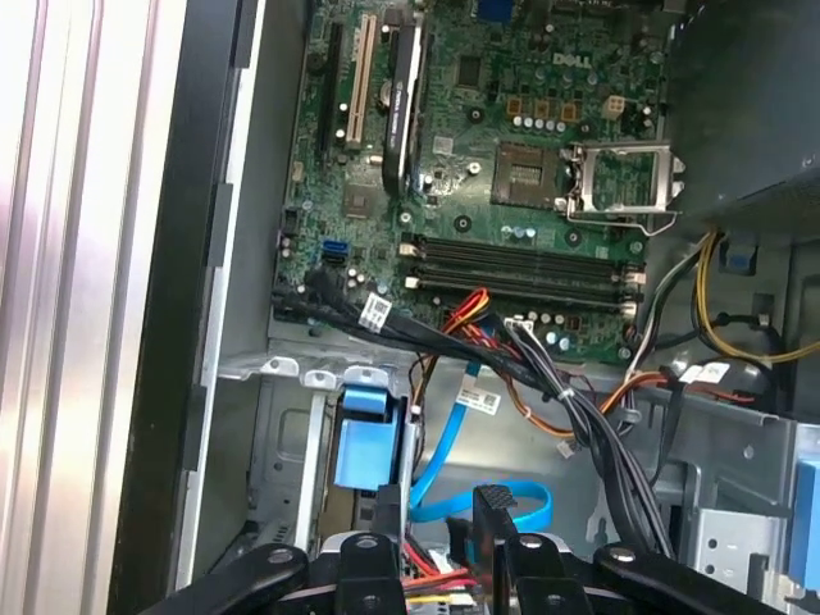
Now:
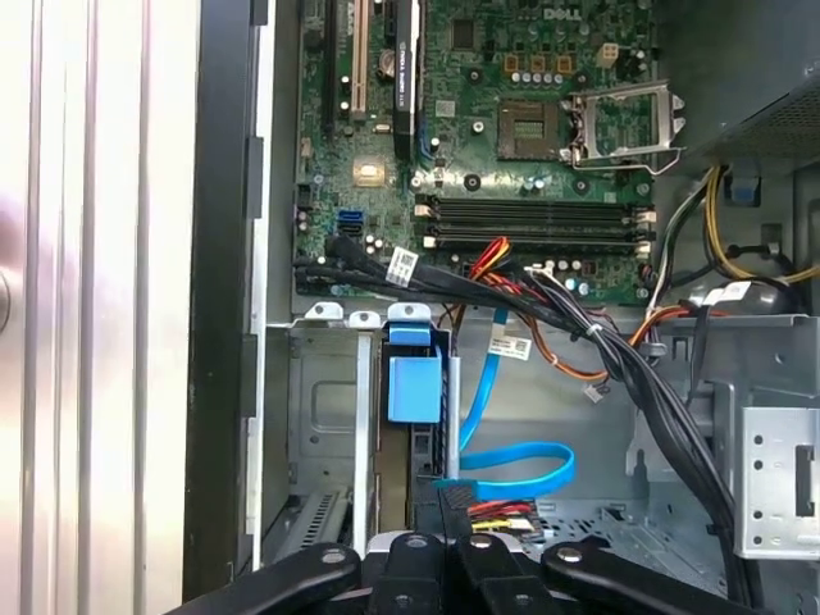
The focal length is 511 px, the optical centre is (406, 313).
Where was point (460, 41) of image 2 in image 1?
[465, 78]
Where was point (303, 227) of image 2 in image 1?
[285, 253]
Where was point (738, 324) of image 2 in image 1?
[711, 410]
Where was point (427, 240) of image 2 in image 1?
[409, 281]
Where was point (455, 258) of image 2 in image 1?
[436, 301]
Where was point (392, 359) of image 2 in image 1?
[345, 422]
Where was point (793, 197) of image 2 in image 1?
[789, 270]
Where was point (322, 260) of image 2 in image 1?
[302, 289]
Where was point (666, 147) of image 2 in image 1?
[663, 210]
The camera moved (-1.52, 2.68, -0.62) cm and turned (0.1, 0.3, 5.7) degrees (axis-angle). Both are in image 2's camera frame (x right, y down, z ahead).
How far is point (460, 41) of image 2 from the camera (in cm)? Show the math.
In image 1: (465, 78)
Lens distortion: small
Without the rotation = (465, 78) rotated by (-0.1, -0.3, -5.7) degrees = (439, 75)
Disparity in y = 75 − 41 = 34 px
Pixels from centre = 75 − 313 = -238 px
Depth = (focal length × move down − pixels from centre × move ahead) ÷ disparity = (511 × 2.68 − (-238) × (-0.62)) ÷ 34 = (1369.48 − 147.56) ÷ 34 = 1221.92 ÷ 34 = 35.9 cm
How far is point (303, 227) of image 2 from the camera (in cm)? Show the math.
In image 1: (285, 253)
Lens distortion: small
Without the rotation = (285, 253) rotated by (-0.1, -0.3, -5.7) degrees = (277, 266)
Disparity in y = 266 − 227 = 39 px
Pixels from centre = 266 − 313 = -47 px
Depth = (focal length × move down − pixels from centre × move ahead) ÷ disparity = (511 × 2.68 − (-47) × (-0.62)) ÷ 39 = (1369.48 − 29.14) ÷ 39 = 1340.34 ÷ 39 = 34.4 cm
